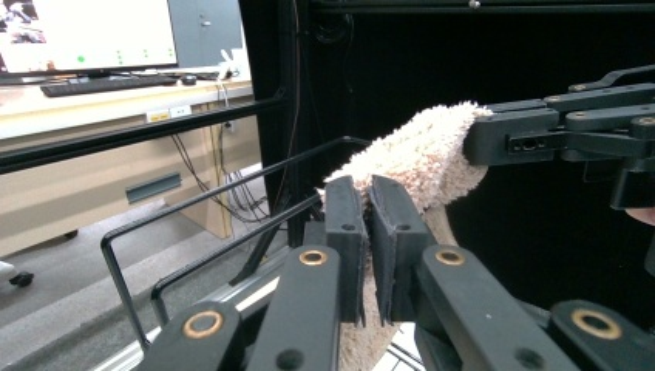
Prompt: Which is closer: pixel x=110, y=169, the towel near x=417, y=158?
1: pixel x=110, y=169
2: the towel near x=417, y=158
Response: 2

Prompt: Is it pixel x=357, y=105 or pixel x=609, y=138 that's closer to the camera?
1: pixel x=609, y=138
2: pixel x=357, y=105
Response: 1

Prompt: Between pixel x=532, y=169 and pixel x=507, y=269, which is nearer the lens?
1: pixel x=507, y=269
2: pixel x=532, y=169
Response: 2

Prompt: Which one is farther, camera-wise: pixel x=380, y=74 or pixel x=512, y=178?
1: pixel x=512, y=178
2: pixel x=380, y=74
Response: 2

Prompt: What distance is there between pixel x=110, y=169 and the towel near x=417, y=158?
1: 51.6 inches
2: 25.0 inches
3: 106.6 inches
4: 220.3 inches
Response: 1

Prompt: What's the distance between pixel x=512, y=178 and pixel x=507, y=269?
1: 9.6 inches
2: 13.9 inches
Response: 2

